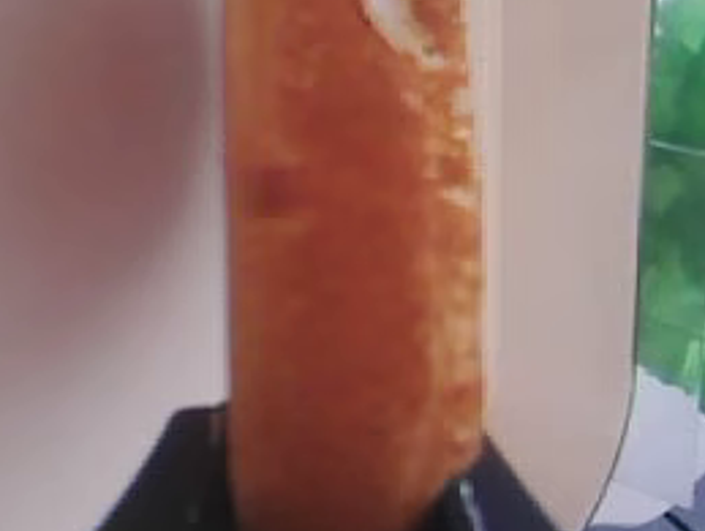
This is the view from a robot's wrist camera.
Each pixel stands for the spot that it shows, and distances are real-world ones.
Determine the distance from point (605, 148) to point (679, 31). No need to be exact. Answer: about 4 cm
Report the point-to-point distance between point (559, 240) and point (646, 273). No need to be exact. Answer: about 4 cm
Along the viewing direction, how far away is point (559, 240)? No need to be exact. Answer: about 25 cm
